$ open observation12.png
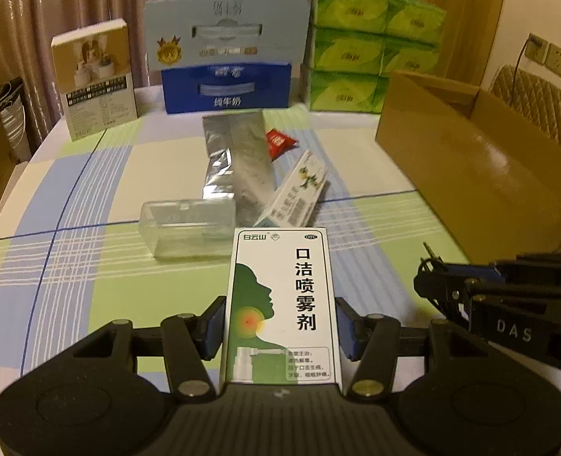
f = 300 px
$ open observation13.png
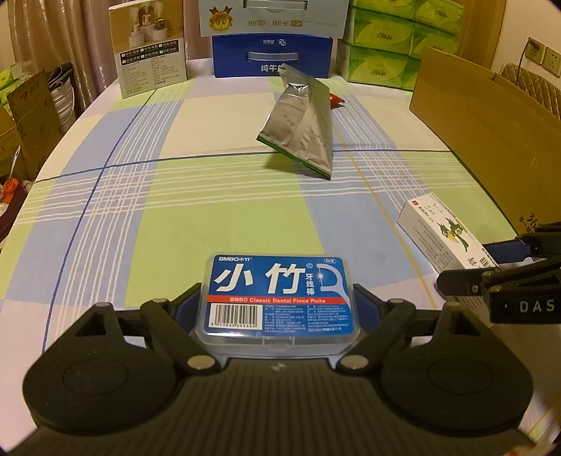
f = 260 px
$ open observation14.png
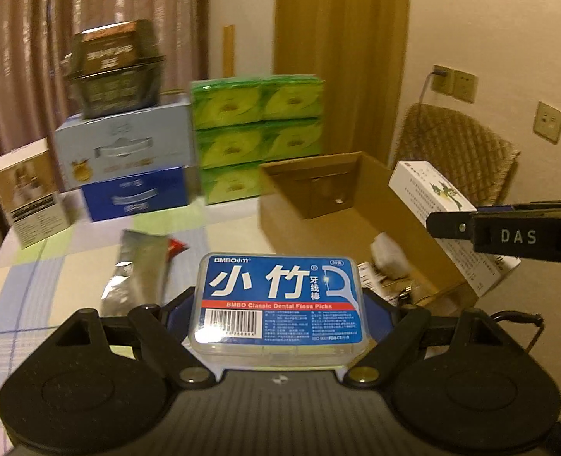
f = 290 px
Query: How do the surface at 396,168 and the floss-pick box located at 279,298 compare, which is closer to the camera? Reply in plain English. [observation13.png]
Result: The floss-pick box located at 279,298 is the nearer one.
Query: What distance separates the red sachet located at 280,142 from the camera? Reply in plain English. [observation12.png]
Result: About 15.9 inches.
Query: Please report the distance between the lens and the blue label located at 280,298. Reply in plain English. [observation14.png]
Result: I'd say 5.1 inches.
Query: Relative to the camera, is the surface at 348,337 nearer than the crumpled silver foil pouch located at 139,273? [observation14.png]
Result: Yes.
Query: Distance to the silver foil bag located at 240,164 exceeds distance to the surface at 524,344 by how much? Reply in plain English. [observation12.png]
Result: Around 8.8 inches, I think.
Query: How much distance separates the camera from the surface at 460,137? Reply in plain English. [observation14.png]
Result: 27.6 inches.
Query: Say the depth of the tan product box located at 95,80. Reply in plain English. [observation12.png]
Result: Maybe 14.9 inches.
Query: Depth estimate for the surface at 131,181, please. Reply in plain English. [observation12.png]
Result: It's roughly 13.9 inches from the lens.
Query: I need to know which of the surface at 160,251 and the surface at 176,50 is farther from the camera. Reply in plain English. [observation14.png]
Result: The surface at 176,50, I'd say.
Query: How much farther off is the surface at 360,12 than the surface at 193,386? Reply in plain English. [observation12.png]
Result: Roughly 13.4 inches farther from the camera.
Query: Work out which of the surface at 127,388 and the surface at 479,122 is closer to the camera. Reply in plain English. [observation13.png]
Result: The surface at 127,388 is in front.
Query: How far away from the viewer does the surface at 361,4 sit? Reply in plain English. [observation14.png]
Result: Depth: 26.2 inches.
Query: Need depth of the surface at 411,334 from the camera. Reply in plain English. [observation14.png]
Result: About 3.0 inches from the camera.
